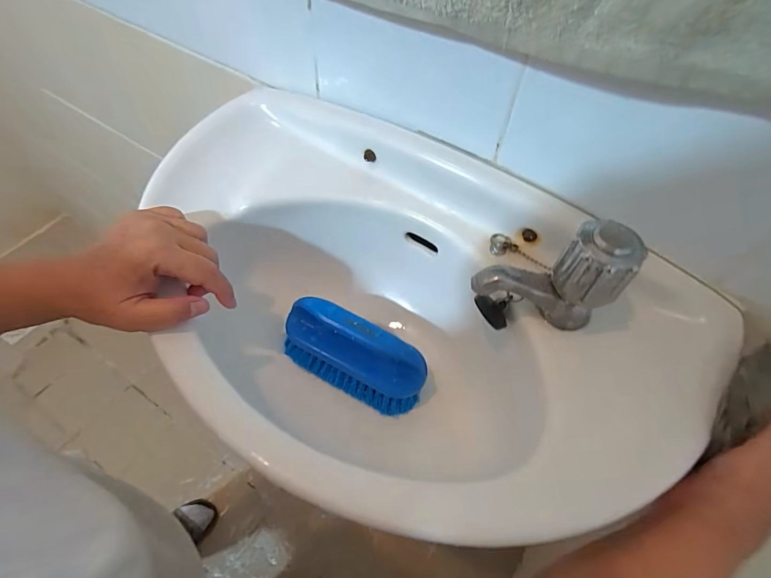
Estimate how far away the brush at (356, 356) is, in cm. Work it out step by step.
Edges: (286, 317), (420, 393)
Actual span across the view ≈ 14.8 cm
Apparent span = √((420 - 286)² + (393 - 317)²) = 154 px
Focal length ≈ 400 px
Depth = focal length · actual span / apparent span = 400 · 14.8 / 154 = 38.4 cm
